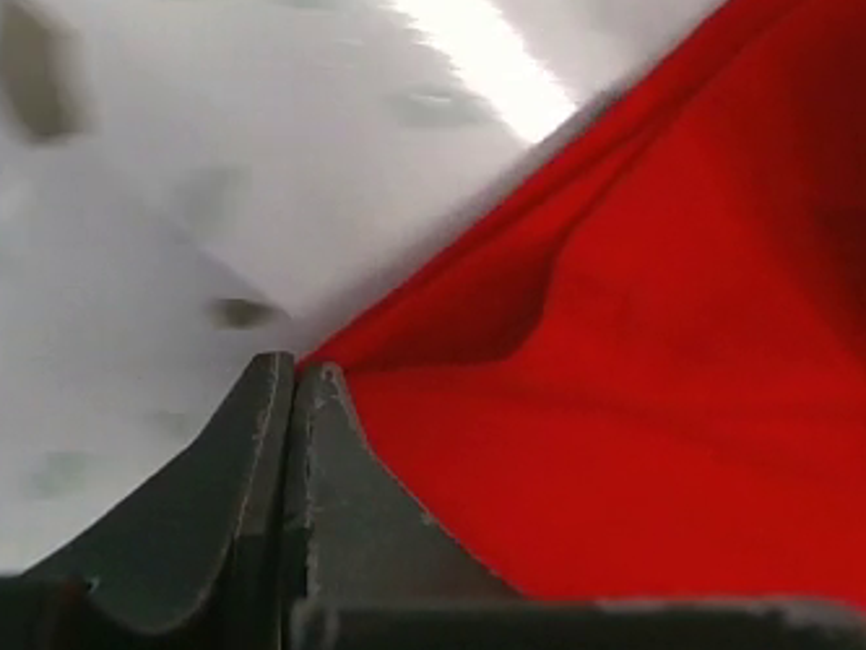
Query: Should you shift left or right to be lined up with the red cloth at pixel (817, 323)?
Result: Right.
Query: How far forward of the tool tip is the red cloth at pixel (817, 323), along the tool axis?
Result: 1.5 cm.
